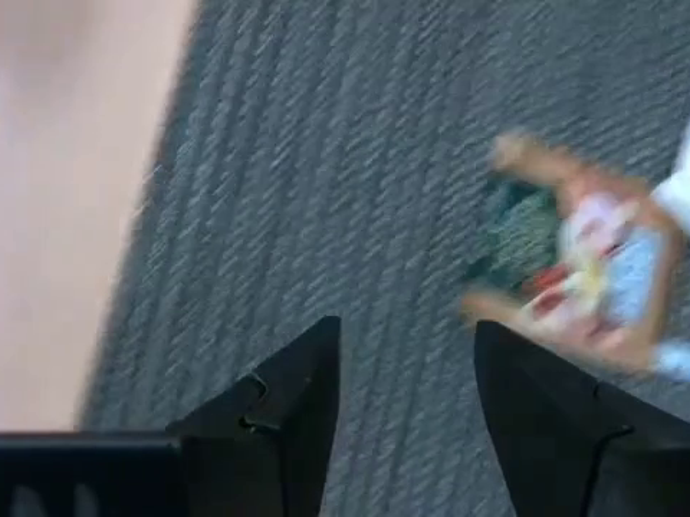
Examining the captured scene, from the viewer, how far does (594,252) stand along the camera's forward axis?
15.9 cm

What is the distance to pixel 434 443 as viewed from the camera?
0.152 metres

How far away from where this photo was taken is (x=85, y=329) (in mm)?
144

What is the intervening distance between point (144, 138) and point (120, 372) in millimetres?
73

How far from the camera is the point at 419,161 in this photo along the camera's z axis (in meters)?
0.156

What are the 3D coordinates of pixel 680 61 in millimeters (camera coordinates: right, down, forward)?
(129, -76, 169)

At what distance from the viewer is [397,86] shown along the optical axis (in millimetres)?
156

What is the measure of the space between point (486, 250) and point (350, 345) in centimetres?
5.6

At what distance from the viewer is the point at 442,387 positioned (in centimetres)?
15.4

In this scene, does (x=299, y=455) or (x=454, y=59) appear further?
(x=454, y=59)

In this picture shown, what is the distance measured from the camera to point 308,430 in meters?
0.069

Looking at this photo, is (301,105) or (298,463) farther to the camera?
(301,105)

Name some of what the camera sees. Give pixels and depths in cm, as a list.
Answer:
- tan sachet (574, 280): 15.8 cm

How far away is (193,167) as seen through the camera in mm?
149

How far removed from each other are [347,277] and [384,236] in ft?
0.061

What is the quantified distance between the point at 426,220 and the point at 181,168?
8.0 cm

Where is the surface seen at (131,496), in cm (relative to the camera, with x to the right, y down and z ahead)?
(-1.6, 1.8, 3.6)
